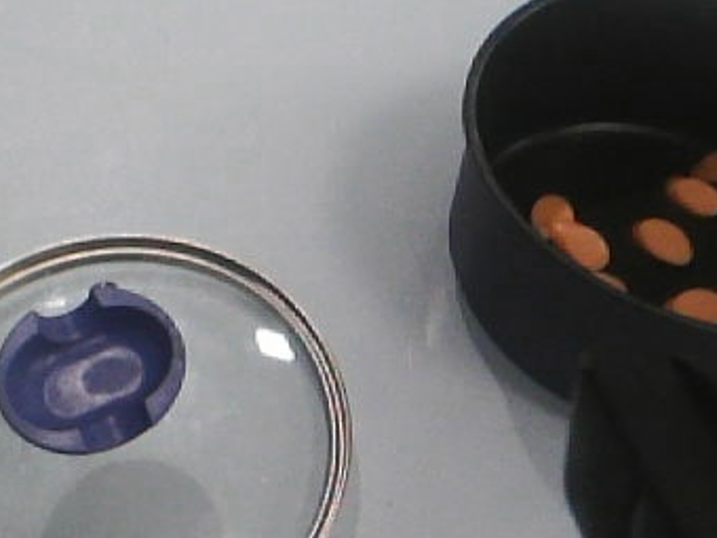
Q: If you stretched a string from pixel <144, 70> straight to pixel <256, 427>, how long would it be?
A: About 0.192 meters apart.
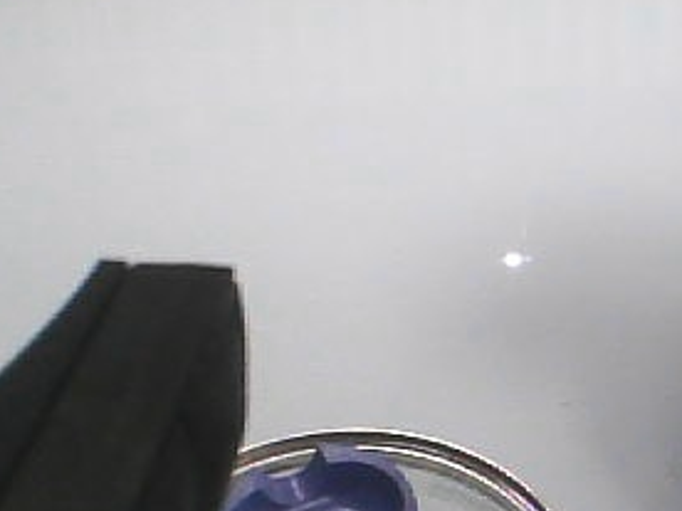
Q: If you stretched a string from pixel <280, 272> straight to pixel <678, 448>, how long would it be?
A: About 0.206 meters apart.
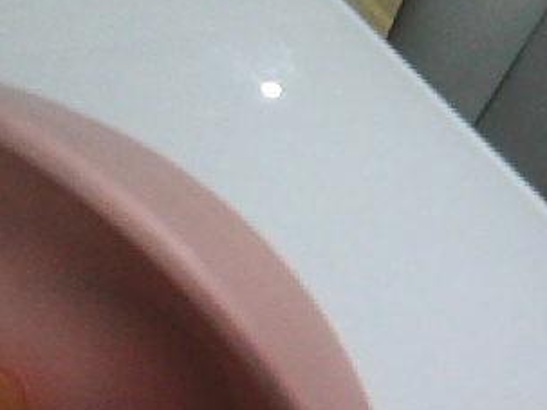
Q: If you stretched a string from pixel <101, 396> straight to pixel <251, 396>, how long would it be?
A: About 0.027 meters apart.
